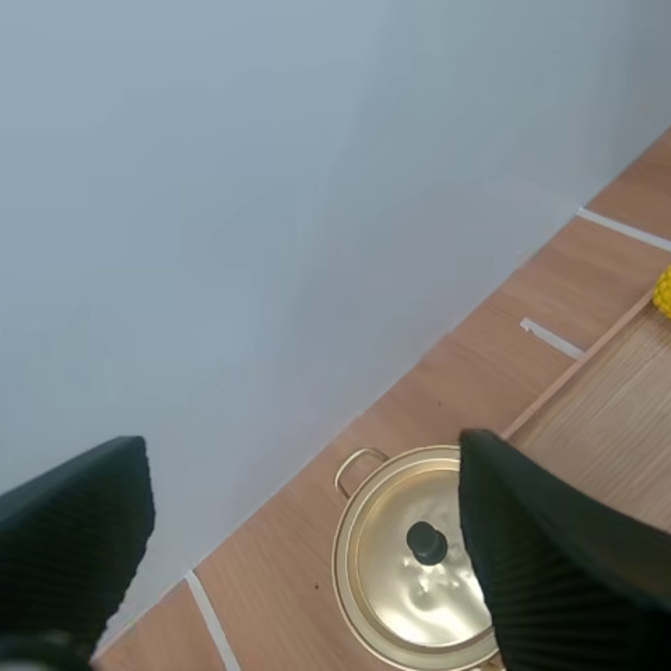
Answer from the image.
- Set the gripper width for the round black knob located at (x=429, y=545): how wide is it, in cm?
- 3.4cm
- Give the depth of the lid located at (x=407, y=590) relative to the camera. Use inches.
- 16.1in
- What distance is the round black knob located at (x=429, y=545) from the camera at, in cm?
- 39.5cm
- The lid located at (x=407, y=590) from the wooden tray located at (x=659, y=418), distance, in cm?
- 26.2cm
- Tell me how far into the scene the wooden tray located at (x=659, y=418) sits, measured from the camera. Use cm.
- 47.2cm
